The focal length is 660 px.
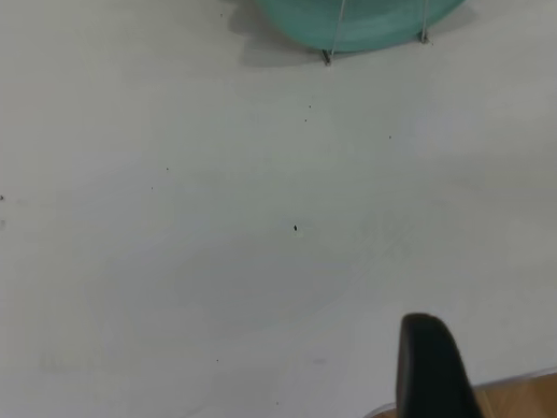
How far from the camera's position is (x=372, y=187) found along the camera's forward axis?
1.574 feet

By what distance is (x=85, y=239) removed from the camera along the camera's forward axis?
0.469 m

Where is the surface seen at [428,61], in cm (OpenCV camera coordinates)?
(12.1, -12.0, 53.4)

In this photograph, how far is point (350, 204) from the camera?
47.3 centimetres

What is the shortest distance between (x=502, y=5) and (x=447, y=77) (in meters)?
0.093

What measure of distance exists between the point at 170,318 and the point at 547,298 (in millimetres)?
250

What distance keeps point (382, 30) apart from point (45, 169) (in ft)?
0.924

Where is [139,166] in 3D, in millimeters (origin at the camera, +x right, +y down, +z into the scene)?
(-104, -32, 496)

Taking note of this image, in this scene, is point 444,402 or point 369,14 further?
point 369,14

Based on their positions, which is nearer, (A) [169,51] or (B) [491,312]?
(B) [491,312]

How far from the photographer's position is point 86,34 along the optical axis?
1.829 feet

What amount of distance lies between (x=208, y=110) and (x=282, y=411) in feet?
0.779

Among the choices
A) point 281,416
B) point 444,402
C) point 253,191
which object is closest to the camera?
point 444,402

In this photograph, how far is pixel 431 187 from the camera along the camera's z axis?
0.479 meters

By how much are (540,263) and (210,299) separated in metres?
0.225

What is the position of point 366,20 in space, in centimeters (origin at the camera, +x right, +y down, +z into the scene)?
(6.9, -14.8, 51.7)

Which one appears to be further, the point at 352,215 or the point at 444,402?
the point at 352,215

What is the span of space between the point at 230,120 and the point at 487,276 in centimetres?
22.2

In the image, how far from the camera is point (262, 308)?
0.440 metres

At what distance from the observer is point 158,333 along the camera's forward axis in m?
0.435

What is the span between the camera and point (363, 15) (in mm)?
512

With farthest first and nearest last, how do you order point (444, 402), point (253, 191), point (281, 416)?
point (253, 191) > point (281, 416) > point (444, 402)

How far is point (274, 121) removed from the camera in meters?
0.510
